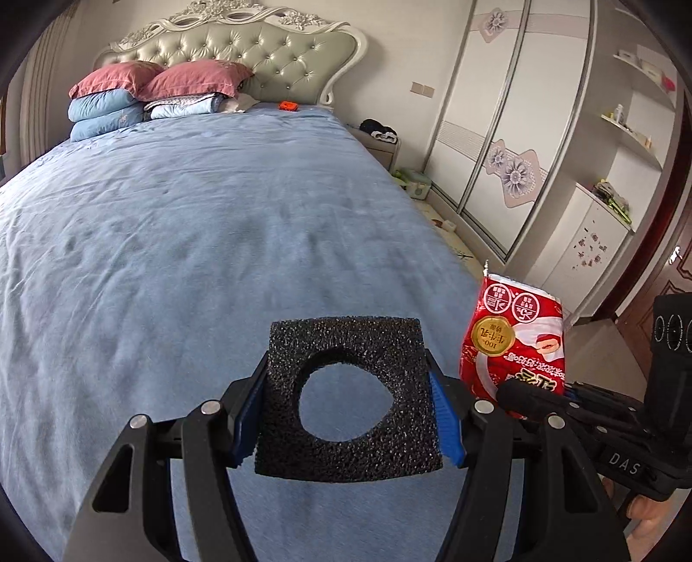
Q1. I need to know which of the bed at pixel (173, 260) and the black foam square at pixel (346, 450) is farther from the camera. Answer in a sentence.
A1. When the bed at pixel (173, 260) and the black foam square at pixel (346, 450) are compared by camera distance, the farther is the bed.

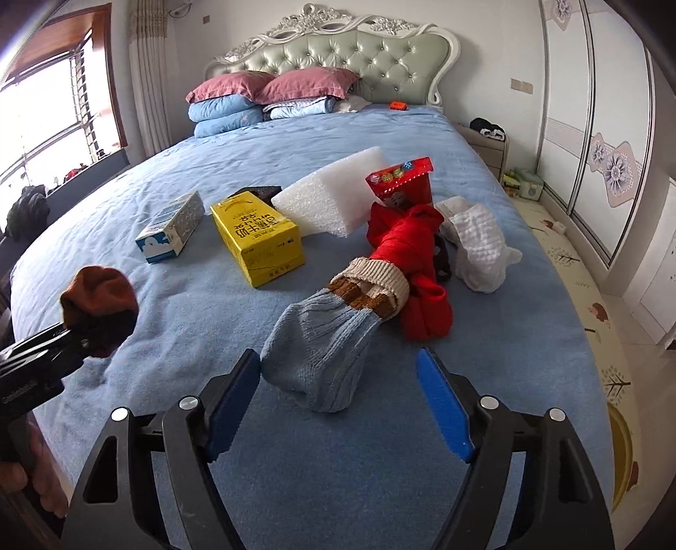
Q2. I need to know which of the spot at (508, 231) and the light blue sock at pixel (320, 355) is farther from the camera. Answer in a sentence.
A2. When the spot at (508, 231) and the light blue sock at pixel (320, 355) are compared by camera distance, the farther is the spot at (508, 231).

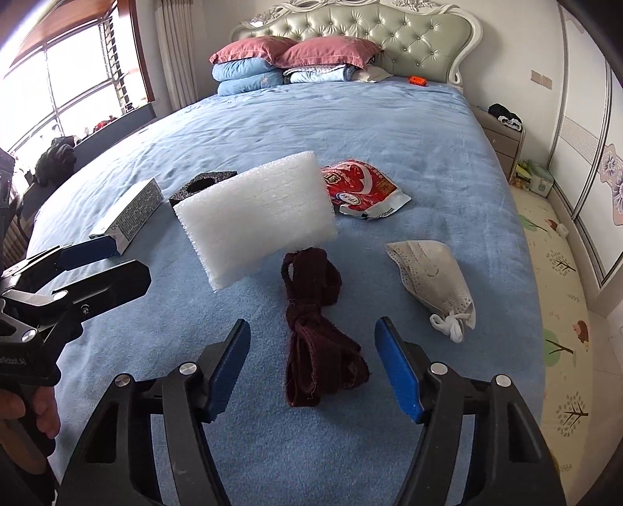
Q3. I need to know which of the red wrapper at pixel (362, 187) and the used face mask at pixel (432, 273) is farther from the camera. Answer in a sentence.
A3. When the red wrapper at pixel (362, 187) and the used face mask at pixel (432, 273) are compared by camera distance, the farther is the red wrapper.

